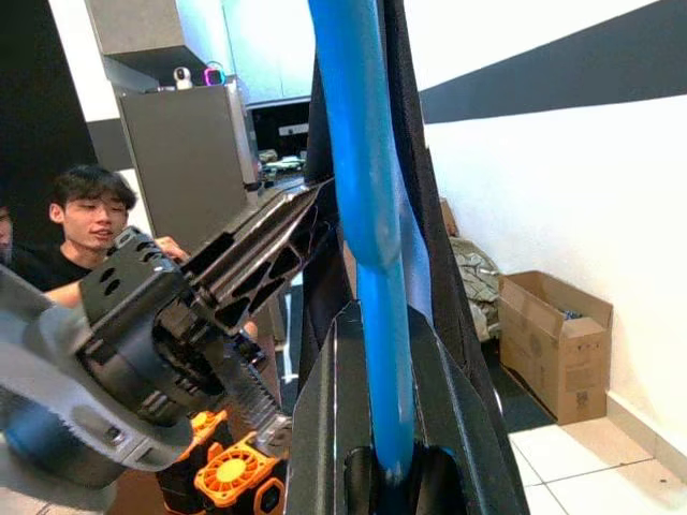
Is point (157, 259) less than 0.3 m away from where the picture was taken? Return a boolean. True
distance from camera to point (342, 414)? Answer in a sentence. The range from the camera to point (342, 414) is 0.068 m.
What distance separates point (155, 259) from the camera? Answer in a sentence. Measured from the camera, point (155, 259) is 0.145 m away.
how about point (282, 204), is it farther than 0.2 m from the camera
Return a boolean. False
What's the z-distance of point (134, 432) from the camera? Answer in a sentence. The scene depth at point (134, 432) is 0.137 m.
